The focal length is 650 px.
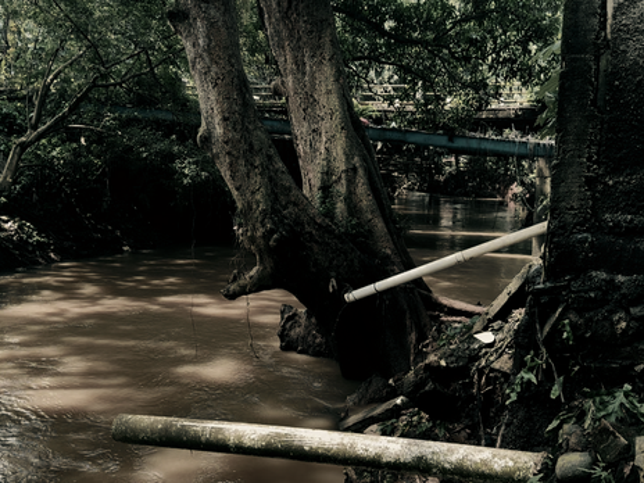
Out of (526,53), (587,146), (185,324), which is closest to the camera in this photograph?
(587,146)

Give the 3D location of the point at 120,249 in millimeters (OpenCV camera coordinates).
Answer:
(-4880, 185, 15684)

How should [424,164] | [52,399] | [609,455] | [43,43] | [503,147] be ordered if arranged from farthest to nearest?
1. [424,164]
2. [503,147]
3. [43,43]
4. [52,399]
5. [609,455]

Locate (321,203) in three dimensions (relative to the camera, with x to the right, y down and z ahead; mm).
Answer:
(-6, -375, 6352)

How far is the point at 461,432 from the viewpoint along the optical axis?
148 inches

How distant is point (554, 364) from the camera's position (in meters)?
2.72

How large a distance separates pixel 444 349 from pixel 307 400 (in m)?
2.37

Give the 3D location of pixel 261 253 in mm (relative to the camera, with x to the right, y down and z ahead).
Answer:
(-507, 99, 5442)

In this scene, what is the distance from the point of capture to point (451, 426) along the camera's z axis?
3.89 m

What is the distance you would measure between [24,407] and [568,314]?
499 centimetres

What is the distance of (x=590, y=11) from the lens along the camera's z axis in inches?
104

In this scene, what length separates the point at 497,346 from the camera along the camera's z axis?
12.3 feet

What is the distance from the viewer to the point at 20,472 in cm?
454

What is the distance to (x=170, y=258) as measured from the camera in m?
15.1

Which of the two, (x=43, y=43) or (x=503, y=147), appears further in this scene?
(x=503, y=147)

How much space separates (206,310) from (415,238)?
33.8 ft

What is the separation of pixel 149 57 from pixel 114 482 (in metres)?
11.1

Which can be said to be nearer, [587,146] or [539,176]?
[587,146]

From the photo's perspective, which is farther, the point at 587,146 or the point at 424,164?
the point at 424,164

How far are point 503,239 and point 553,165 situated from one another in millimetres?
810

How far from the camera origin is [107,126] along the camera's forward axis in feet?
50.2

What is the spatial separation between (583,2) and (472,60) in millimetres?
10151

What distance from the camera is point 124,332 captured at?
8.55 m
